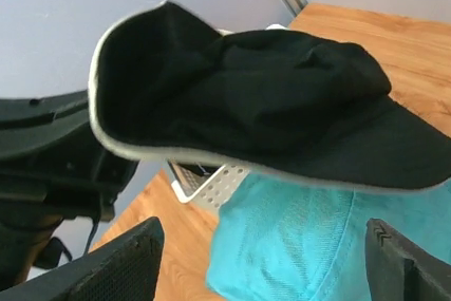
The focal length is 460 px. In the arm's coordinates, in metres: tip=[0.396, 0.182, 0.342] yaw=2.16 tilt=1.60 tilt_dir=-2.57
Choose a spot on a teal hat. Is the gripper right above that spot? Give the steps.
Teal hat: pixel (285, 274)
Going straight down, the gripper lands: below the picture
Offset right in the picture ≈ -0.055 m
Offset up in the picture ≈ 0.050 m
Picture right, in the arm's axes = (cos(yaw), sin(yaw)) = (cos(2.16), sin(2.16)) = (-0.556, 0.831)
Picture up, in the arm's axes = (-sin(yaw), cos(yaw)) = (-0.831, -0.556)
Move = offset right · picture right + offset up · picture up = -0.055 · (-0.556, 0.831) + 0.050 · (-0.831, -0.556) = (-0.011, -0.074) m
Target = tip + move = (0.396, 0.182) + (-0.011, -0.074) = (0.385, 0.108) m
Distance to move = √((-0.011)² + (-0.074)²) = 0.075 m
Lined up (within 0.02 m)? 0.075 ≥ 0.02, so no
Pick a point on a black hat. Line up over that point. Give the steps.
Black hat: pixel (266, 100)
Going straight down, the gripper lands: below the picture
Offset right in the picture ≈ -0.010 m
Offset up in the picture ≈ 0.085 m
Picture right, in the arm's axes = (cos(yaw), sin(yaw)) = (cos(2.16), sin(2.16)) = (-0.556, 0.831)
Picture up, in the arm's axes = (-sin(yaw), cos(yaw)) = (-0.831, -0.556)
Move = offset right · picture right + offset up · picture up = -0.010 · (-0.556, 0.831) + 0.085 · (-0.831, -0.556) = (-0.065, -0.056) m
Target = tip + move = (0.396, 0.182) + (-0.065, -0.056) = (0.331, 0.126) m
Distance to move = √((-0.065)² + (-0.056)²) = 0.086 m
Lined up already (within 0.02 m)? 0.086 ≥ 0.02, so no
